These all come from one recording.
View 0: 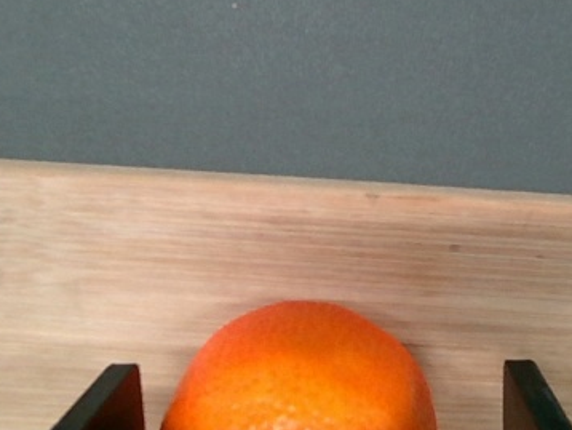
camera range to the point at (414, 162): 181 millimeters
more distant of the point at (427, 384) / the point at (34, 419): the point at (34, 419)
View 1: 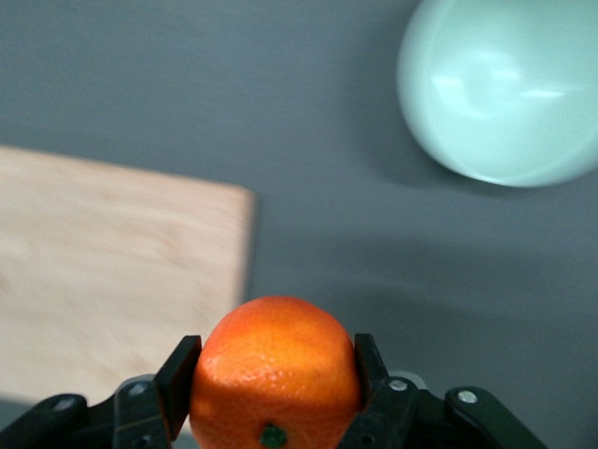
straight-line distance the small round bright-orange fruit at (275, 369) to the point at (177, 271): 205 millimeters
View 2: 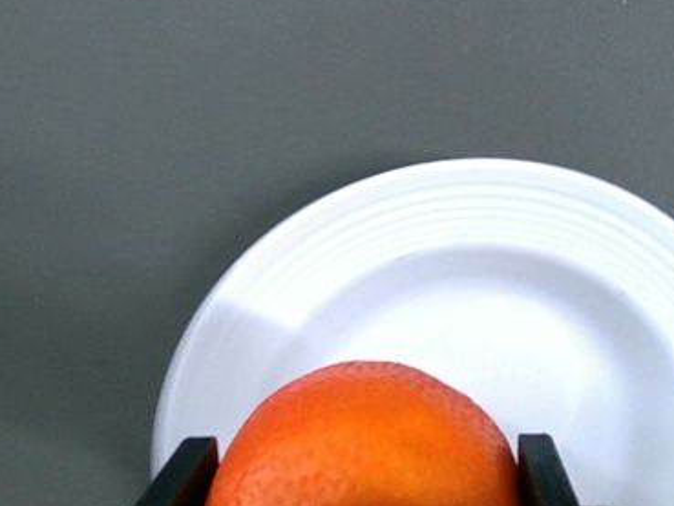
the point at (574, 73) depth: 251 millimeters
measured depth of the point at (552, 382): 256 millimeters
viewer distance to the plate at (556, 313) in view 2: 249 millimeters
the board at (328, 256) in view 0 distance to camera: 179 millimeters
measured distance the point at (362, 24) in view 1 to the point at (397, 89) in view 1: 52 millimeters
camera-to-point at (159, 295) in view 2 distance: 279 millimeters
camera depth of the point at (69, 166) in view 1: 287 millimeters
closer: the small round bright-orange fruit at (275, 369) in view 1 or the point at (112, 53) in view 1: the small round bright-orange fruit at (275, 369) in view 1
